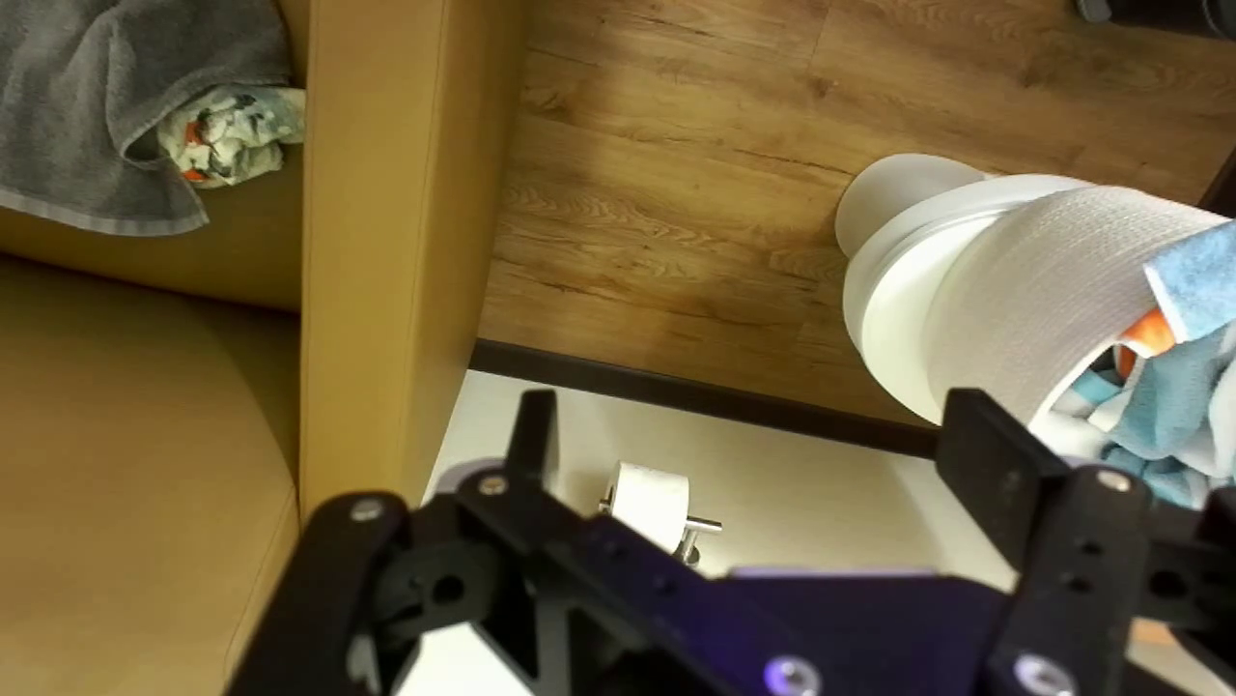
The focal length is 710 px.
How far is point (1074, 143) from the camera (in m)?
1.287
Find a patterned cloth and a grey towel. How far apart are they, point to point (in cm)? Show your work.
Patterned cloth: at (231, 136), depth ≈ 70.7 cm
Grey towel: at (98, 125), depth ≈ 68.0 cm
Difference across the image ≈ 11.3 cm
Depth difference = 70.7 − 68.0 = 2.7 cm
Distance = √(difference across the image² + depth difference²) = √(11.3² + 2.7²) = 11.6 cm
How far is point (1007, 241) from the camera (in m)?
0.810
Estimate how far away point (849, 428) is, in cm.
152.1
